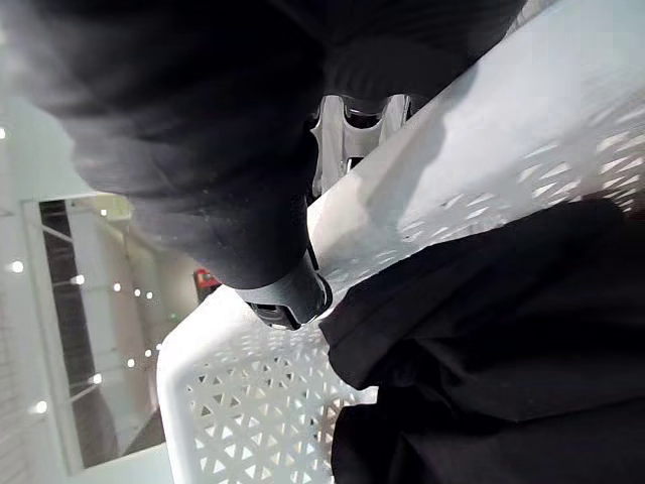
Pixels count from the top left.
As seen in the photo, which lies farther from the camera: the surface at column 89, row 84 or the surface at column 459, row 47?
The surface at column 459, row 47 is farther.

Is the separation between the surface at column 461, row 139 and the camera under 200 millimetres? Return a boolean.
True

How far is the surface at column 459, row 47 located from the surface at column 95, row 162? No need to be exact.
That's roughly 72 millimetres.

